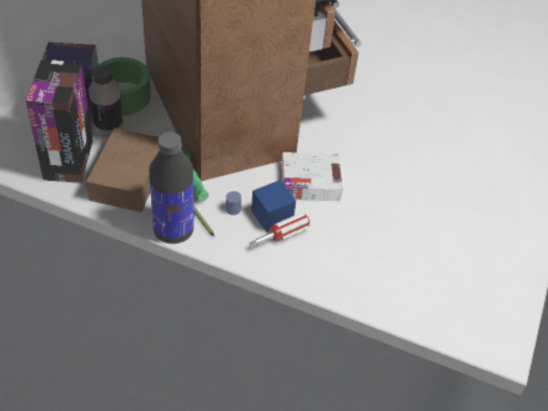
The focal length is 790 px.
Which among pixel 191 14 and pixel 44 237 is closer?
pixel 191 14

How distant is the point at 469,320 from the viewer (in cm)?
109.6

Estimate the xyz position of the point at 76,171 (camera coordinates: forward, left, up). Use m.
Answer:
(1.190, 0.300, 0.051)

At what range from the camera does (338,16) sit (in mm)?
1294

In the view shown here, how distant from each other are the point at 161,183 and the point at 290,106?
0.25 m

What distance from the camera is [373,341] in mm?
1906

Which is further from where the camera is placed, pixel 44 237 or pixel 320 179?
pixel 44 237

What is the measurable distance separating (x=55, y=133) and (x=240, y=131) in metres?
0.27

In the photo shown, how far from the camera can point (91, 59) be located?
1299 mm

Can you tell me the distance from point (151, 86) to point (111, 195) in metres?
0.28

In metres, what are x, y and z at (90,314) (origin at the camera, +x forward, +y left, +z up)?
(1.898, 0.444, -0.263)

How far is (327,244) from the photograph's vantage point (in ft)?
3.82

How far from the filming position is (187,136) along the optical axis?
122.2 cm

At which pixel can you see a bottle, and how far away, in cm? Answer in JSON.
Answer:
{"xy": [171, 191], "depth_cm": 105.9}

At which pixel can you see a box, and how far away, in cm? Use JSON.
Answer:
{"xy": [312, 176], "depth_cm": 121.2}

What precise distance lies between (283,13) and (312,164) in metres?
0.27

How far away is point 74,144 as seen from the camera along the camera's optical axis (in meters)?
1.15

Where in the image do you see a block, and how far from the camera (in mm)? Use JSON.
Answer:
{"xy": [272, 204], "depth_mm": 1146}

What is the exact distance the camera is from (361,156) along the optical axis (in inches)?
50.69
